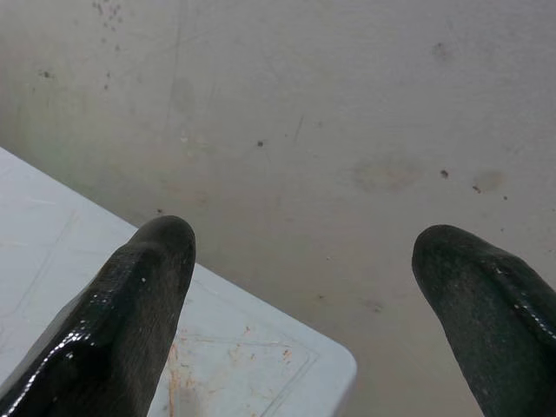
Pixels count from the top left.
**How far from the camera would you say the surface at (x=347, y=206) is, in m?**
The camera is 0.422 m from the surface at (x=347, y=206).

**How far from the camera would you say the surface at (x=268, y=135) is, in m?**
The camera is 0.463 m from the surface at (x=268, y=135).

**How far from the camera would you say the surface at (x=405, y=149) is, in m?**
The camera is 0.374 m from the surface at (x=405, y=149).

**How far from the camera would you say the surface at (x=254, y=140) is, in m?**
The camera is 0.476 m from the surface at (x=254, y=140).

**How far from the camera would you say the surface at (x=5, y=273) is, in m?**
The camera is 0.303 m from the surface at (x=5, y=273).

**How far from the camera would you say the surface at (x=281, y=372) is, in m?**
The camera is 0.256 m from the surface at (x=281, y=372).

